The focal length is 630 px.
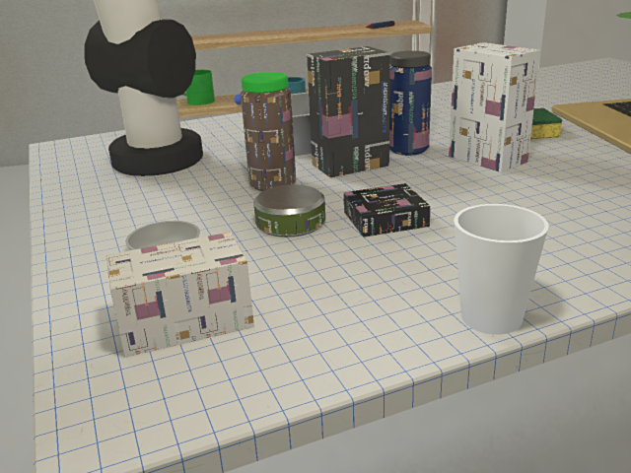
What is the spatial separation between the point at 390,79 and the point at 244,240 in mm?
366

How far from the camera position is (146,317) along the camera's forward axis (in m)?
0.523

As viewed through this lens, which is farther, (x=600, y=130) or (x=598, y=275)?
(x=600, y=130)

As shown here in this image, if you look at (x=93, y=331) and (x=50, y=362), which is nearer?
(x=50, y=362)

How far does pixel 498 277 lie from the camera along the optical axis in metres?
0.505

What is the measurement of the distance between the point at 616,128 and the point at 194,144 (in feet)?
2.180

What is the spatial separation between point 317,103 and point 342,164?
0.297 feet

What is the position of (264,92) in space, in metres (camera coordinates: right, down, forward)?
(-0.064, -0.182, 0.789)

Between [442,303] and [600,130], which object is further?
[600,130]

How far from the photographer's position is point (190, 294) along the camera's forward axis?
0.528m

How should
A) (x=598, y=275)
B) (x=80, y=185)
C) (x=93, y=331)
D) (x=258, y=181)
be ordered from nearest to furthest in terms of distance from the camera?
(x=93, y=331) < (x=598, y=275) < (x=258, y=181) < (x=80, y=185)

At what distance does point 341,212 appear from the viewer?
30.78 inches

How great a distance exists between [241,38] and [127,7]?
3.628 ft

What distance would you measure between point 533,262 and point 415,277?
147 mm

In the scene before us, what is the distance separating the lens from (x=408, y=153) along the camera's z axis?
95.3cm

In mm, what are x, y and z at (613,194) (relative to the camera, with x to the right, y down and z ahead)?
(377, -53, 793)

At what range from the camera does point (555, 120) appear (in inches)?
39.07

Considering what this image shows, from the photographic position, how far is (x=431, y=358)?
1.682 ft

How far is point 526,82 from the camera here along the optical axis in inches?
33.28

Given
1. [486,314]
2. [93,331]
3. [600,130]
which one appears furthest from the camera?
[600,130]

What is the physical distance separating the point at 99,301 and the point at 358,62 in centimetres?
45.7

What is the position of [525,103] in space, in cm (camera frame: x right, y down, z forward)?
(28.9, -18.2, 86.0)

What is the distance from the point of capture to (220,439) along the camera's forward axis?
44.1cm
